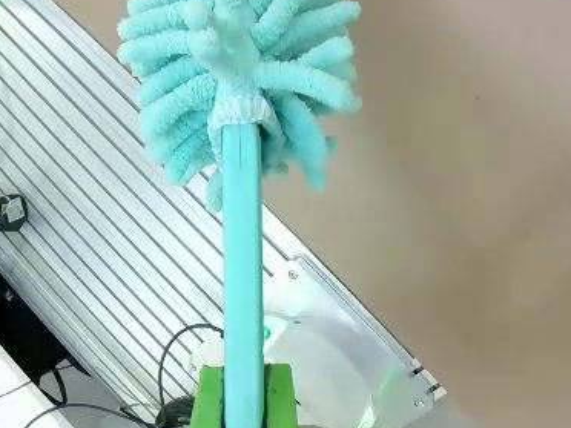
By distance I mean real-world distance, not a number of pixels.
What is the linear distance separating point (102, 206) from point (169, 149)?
589 mm

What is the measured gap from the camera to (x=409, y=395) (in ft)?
2.026

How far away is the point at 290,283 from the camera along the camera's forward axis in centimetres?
62.4

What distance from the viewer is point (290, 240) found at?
0.618 meters

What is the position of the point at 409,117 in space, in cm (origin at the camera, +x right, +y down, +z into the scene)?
(9.0, -7.0, 39.1)

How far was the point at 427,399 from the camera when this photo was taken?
617 millimetres

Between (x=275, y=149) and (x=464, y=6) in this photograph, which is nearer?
(x=275, y=149)

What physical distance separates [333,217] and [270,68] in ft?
1.003

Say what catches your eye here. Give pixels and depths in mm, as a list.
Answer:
- handle (243, 301): 125 mm

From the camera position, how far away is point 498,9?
1.130ft

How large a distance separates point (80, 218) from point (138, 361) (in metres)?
0.223

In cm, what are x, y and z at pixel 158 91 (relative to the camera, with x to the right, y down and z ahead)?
(-3.3, -3.3, 14.0)

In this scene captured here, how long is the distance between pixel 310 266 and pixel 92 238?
30.8 centimetres

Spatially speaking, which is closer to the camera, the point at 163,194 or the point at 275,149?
the point at 275,149

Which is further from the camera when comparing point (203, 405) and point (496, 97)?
point (496, 97)

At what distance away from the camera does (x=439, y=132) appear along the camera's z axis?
38.6 cm

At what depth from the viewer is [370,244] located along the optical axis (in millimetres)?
431

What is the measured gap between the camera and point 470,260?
15.97 inches
